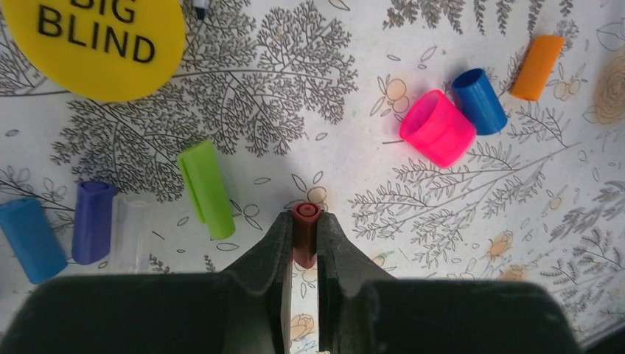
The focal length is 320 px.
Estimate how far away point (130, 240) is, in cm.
12.9
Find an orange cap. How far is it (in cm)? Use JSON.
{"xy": [541, 58], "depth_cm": 15.5}
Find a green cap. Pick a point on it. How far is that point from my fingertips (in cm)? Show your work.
Where the fingertips would meet: pixel (309, 220), depth ≈ 14.9 cm
Green cap: pixel (198, 165), depth ≈ 12.1 cm
Ahead = object depth - fingertip depth = 12.1 - 14.9 = -2.8 cm
Right of the fingertips ≈ -4.2 cm
Down from the fingertips ≈ -2.4 cm
Distance = √(ahead² + right² + down²) = √((-2.8)² + (-4.2)² + (-2.4)²) = 5.6 cm
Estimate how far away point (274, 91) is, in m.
0.129
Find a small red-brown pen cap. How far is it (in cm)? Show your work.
Position in the image: (306, 210)
Edges: (307, 202), (307, 268)
Size in the image = 268 - 202 = 66 px
Actual size ≈ 3.1 cm
Depth = focal length × actual size / size in the image = 320 × 3.1 / 66 = 15.0 cm
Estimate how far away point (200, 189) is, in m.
0.125
